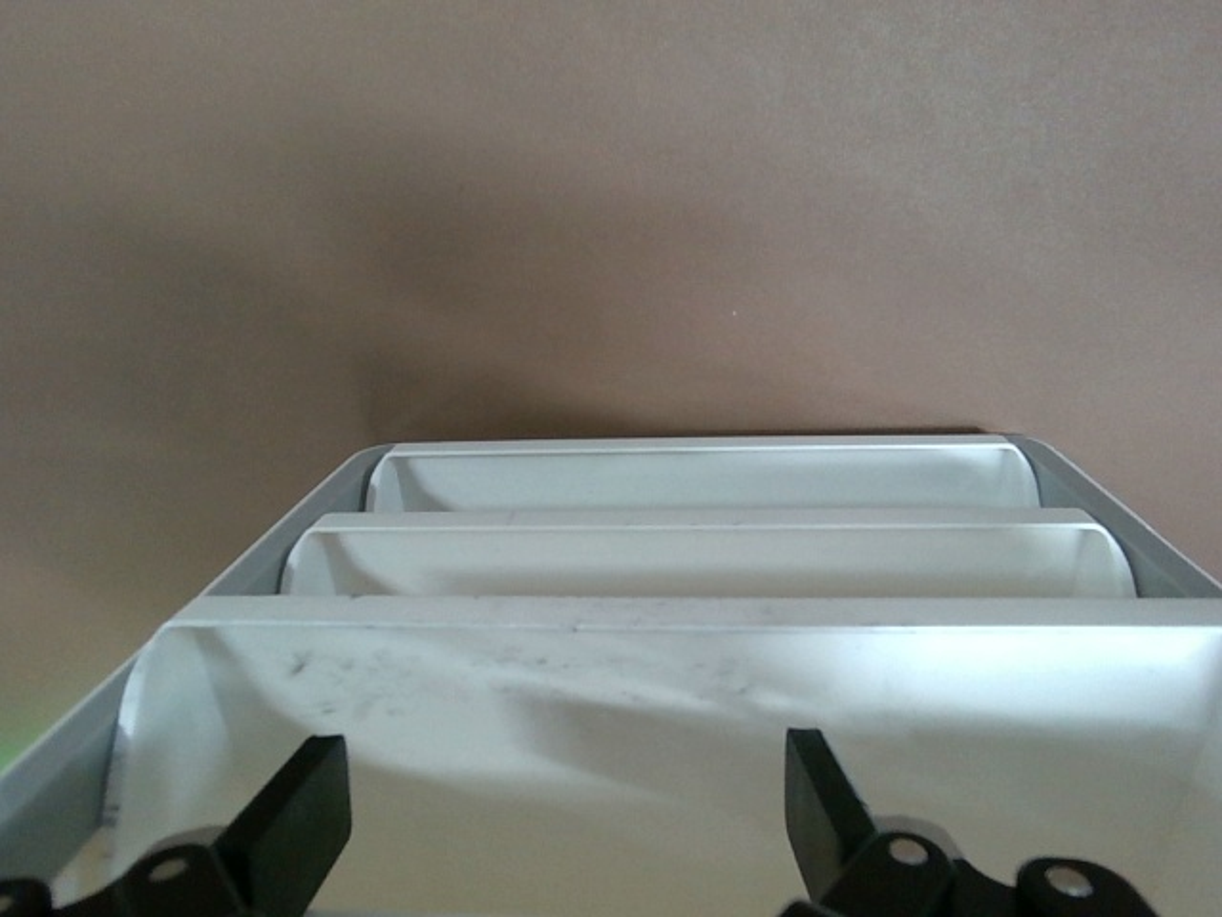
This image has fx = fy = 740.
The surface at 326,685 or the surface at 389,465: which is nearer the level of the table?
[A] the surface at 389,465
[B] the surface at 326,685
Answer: [A] the surface at 389,465
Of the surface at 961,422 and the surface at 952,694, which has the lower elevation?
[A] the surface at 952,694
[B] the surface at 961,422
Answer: [B] the surface at 961,422
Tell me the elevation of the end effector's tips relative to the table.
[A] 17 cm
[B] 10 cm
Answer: [A] 17 cm
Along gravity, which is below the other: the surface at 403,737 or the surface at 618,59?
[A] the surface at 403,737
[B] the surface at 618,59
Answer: [B] the surface at 618,59
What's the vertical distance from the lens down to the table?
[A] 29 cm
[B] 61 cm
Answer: [A] 29 cm
